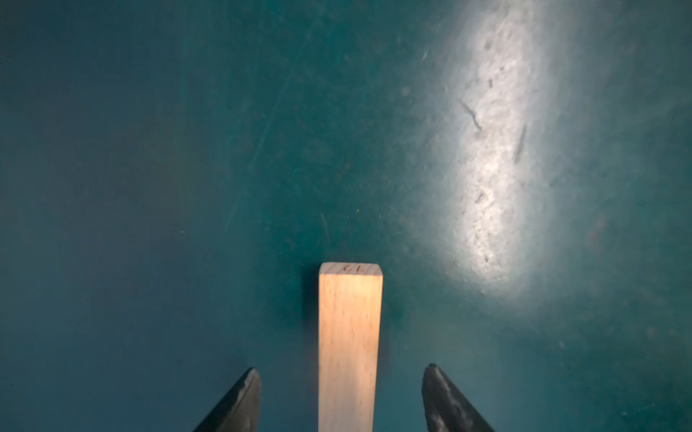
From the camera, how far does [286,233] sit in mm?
104

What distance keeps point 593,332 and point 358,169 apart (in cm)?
12.9

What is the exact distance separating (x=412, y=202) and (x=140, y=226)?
117mm

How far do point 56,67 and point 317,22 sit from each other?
0.325 ft

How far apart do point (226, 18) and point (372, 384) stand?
0.142m

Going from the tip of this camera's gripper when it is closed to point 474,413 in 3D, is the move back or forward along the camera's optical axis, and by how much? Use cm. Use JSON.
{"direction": "back", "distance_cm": 2.5}

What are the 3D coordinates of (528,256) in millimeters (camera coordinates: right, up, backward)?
(81, -8, -105)

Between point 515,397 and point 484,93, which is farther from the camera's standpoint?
point 515,397

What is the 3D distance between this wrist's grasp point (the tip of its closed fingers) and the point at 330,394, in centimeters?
1.3

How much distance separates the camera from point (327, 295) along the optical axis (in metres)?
0.094

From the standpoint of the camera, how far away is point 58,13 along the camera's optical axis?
0.288 feet

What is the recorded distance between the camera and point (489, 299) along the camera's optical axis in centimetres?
10.9

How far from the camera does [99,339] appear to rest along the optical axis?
0.385ft

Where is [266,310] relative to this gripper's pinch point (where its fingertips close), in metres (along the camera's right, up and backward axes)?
(-0.033, 0.019, -0.018)

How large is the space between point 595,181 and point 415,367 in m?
0.106

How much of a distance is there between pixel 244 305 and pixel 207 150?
2.53 inches

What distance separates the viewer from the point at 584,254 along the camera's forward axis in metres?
0.104

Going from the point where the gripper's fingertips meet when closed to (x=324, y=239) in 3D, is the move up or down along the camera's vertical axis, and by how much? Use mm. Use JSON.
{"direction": "up", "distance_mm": 50}

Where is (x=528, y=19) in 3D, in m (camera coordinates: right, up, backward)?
(0.066, 0.072, -0.086)

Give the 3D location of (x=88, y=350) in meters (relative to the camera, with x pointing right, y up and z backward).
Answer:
(-0.125, -0.051, -0.119)

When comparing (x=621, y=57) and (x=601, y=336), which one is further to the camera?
(x=601, y=336)

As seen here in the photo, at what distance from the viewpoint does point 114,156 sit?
0.323 feet

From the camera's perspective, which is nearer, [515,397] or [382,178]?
[382,178]

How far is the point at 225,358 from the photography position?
0.388 ft

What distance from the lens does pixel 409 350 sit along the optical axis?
4.55 inches
